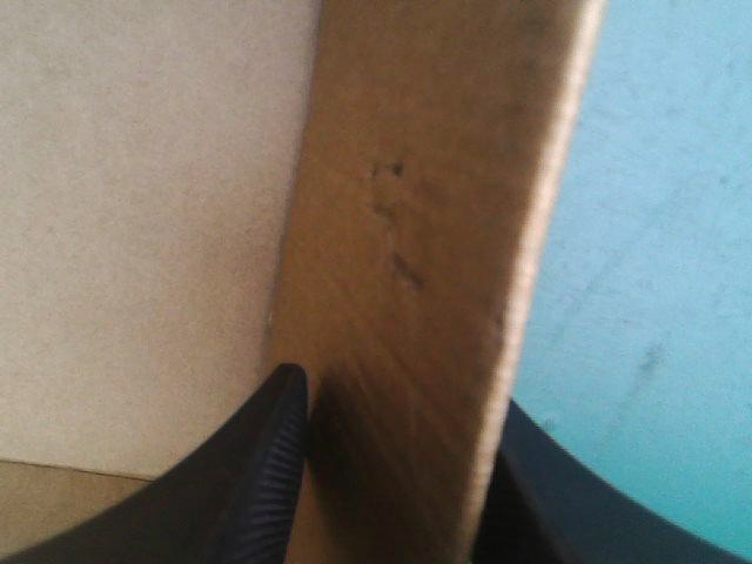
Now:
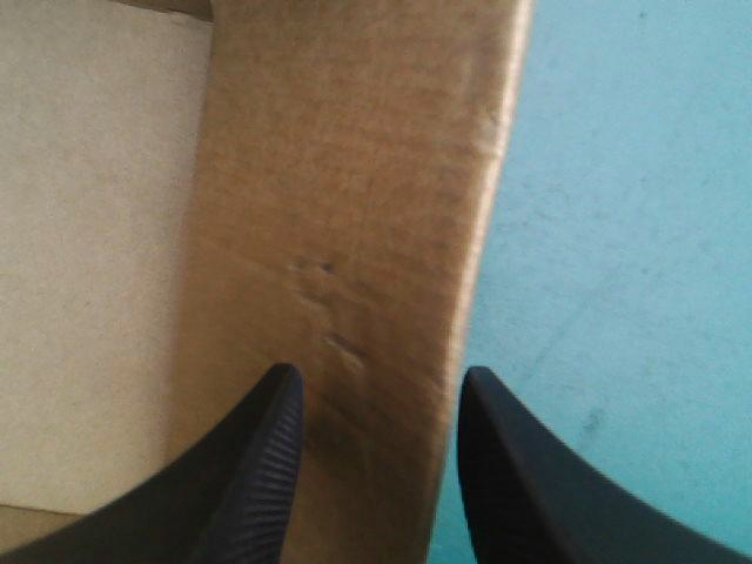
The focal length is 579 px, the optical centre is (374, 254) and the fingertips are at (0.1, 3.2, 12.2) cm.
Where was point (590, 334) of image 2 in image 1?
[653, 258]
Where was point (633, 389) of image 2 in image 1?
[700, 322]
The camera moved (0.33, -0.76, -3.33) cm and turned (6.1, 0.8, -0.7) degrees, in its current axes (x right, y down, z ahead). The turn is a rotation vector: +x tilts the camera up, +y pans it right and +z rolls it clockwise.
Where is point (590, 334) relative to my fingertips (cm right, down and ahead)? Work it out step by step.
In image 1: (653, 258)
Lens distortion: small
Without the rotation = (653, 258) rotated by (-6.1, -0.8, 0.7) degrees = (644, 323)
Disparity in x = 644 - 590 = 54 px
Pixels from centre = 644 - 374 = 270 px
Depth = (focal length × move right - pixels from centre × move ahead) / disparity = (579 × 0.33 - 270 × (-3.33)) / 54 = (191.07 - (-899.1)) / 54 = 1090.17 / 54 = 20.2 cm
Right of the camera = (x - centre x) × depth / focal length = (590 - 374) × 20.2 / 579 = 7.5 cm
Down from the camera = (y - centre y) × depth / focal length = (334 - 254) × 20.2 / 579 = 2.8 cm
Offset = (right, down, depth) - fingertips = (7.5, 2.8, 20.2) - (0.1, 3.2, 12.2) = (7.4, -0.4, 8.0) cm
Between the fingers? no
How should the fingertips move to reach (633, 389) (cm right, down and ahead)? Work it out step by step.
In image 1: (700, 322)
Lens distortion: small
Without the rotation = (700, 322) rotated by (-6.1, -0.8, 0.7) degrees = (694, 389)
Disparity in x = 694 - 633 = 61 px
Pixels from centre = 694 - 374 = 320 px
Depth = (focal length × move right - pixels from centre × move ahead) / disparity = (579 × 0.33 - 320 × (-3.33)) / 61 = (191.07 - (-1065.6)) / 61 = 1256.67 / 61 = 20.6 cm
Right of the camera = (x - centre x) × depth / focal length = (633 - 374) × 20.6 / 579 = 9.2 cm
Down from the camera = (y - centre y) × depth / focal length = (389 - 254) × 20.6 / 579 = 4.8 cm
Offset = (right, down, depth) - fingertips = (9.2, 4.8, 20.6) - (0.1, 3.2, 12.2) = (9.1, 1.6, 8.4) cm
Between the fingers? no
